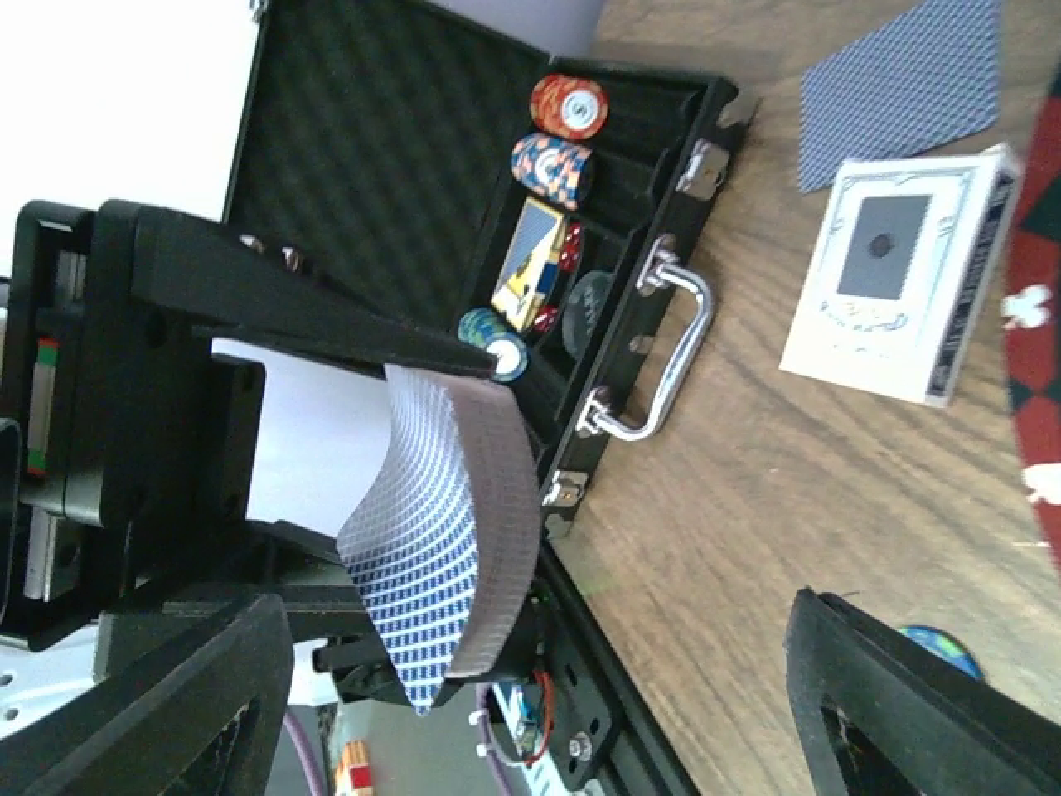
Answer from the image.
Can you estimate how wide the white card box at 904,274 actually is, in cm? Roughly 6.7cm.
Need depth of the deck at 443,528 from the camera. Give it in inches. Roughly 5.0in.
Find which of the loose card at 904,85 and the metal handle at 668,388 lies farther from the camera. The metal handle.
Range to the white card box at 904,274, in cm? Roughly 24.1cm.
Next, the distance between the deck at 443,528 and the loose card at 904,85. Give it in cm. Roughly 27.8cm.
